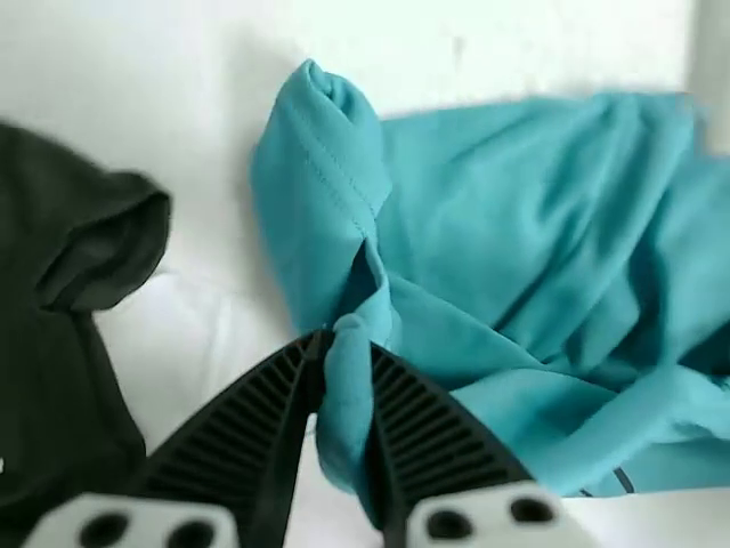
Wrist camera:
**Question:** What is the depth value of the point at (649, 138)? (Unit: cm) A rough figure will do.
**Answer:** About 19 centimeters from the camera.

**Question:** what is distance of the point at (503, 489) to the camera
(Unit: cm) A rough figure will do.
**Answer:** It's roughly 8 centimeters from the lens.

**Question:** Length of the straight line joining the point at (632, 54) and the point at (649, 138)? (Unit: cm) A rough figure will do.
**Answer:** That's roughly 3 centimeters.

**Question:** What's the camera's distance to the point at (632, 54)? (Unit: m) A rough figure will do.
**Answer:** About 0.19 meters.

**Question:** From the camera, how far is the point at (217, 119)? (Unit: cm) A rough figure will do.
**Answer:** Estimated at 20 centimeters.

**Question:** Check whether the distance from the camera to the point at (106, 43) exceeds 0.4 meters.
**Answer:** No.

